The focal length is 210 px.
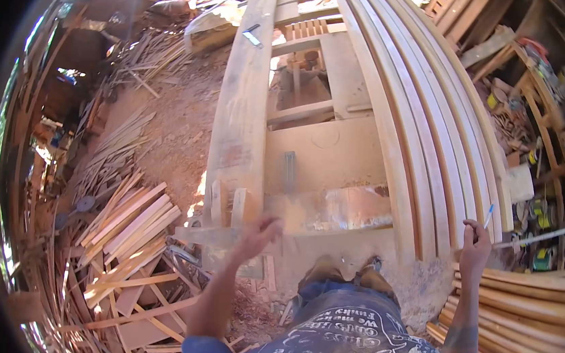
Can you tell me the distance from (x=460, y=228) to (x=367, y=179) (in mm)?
315

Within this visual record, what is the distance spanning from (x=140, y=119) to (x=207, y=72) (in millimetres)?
1329

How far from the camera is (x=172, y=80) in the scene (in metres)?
2.502

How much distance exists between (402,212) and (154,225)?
1.889 meters

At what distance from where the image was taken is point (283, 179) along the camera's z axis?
2.142ft

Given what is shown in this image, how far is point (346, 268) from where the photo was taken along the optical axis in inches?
50.28

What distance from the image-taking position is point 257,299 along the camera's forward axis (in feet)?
4.374

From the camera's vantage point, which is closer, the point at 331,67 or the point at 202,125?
the point at 331,67

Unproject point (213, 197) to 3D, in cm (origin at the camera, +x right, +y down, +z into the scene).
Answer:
(-22.5, 6.4, 64.3)

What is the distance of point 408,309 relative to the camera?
3.261ft

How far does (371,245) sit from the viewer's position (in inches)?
48.12

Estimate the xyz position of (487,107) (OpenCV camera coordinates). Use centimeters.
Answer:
(185.3, -68.1, 110.8)

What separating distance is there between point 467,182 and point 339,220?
1.241ft

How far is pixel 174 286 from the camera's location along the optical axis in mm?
1458

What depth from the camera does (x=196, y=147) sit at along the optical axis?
6.296 feet

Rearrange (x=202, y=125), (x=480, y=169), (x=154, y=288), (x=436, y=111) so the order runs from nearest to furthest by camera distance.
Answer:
(x=480, y=169) → (x=436, y=111) → (x=154, y=288) → (x=202, y=125)

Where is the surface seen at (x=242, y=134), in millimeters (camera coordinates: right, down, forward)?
(-142, -150, 716)

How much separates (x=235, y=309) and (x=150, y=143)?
2169mm

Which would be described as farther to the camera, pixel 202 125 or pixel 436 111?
pixel 202 125

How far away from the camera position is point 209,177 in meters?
0.707

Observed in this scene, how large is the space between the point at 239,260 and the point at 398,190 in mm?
394

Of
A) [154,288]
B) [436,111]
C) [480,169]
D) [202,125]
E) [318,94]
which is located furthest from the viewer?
[202,125]

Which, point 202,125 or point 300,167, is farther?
point 202,125
